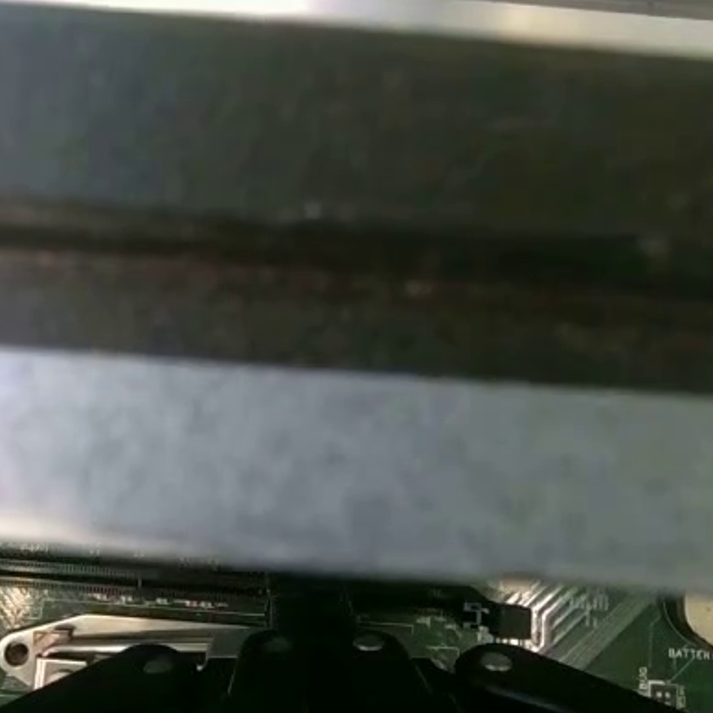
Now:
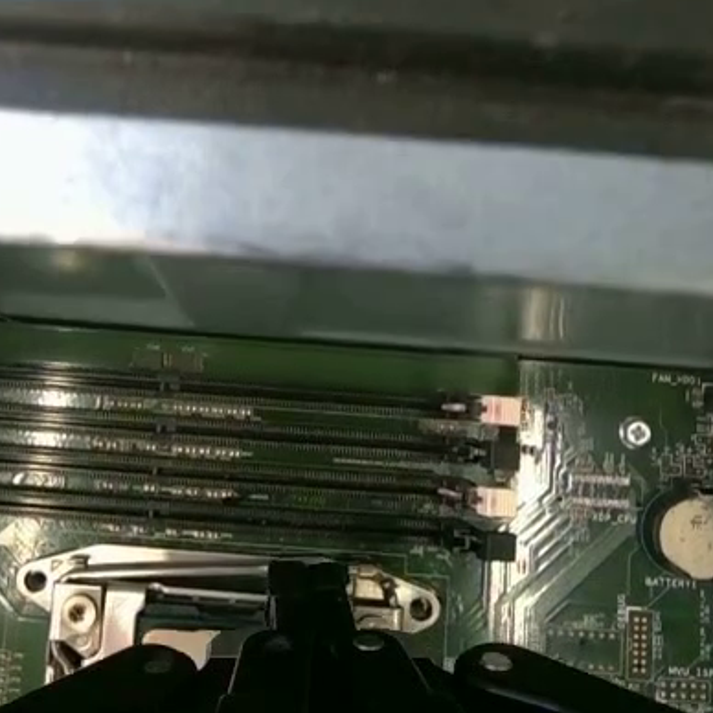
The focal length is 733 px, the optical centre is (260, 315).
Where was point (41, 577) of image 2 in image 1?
[22, 650]
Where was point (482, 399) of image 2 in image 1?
hidden
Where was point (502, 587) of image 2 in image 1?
hidden
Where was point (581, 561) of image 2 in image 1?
[599, 631]
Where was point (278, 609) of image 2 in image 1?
on the gripper
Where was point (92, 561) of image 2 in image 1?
[78, 632]
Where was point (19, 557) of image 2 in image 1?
out of view
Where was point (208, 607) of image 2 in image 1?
hidden
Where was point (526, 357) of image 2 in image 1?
hidden
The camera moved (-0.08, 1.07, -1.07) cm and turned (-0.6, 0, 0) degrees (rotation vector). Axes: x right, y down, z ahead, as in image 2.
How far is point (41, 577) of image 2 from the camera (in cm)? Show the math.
Same point in image 1: (22, 650)
Lens distortion: small
With the camera's turn undone = (22, 650) rotated by (0.6, 0, 0) degrees = (23, 641)
Shift in y = 641 - 577 = 64 px
Pixels from centre = 641 - 315 = 326 px
Depth = (focal length * move down - pixels from centre * move ahead) / shift = (733 * 1.07 - 326 * (-1.07)) / 64 = (784.31 - (-348.82)) / 64 = 1133.13 / 64 = 17.7 cm
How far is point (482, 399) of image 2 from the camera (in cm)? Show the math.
Same point in image 1: hidden, so can't triangulate
Estimated depth: about 17.0 cm
